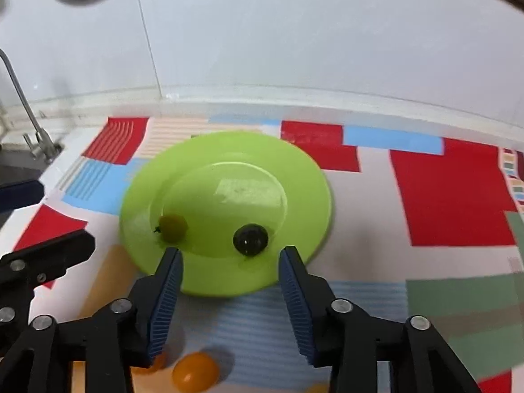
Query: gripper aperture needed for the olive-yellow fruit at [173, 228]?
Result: About 2.8 cm.
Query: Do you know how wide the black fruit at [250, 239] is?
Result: About 3.1 cm.
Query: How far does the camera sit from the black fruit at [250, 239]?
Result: About 22.7 cm.
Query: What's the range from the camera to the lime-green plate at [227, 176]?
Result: About 31.7 cm.
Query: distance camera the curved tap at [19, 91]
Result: About 33.7 cm.
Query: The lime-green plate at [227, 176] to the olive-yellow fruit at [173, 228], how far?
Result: About 9.7 cm.
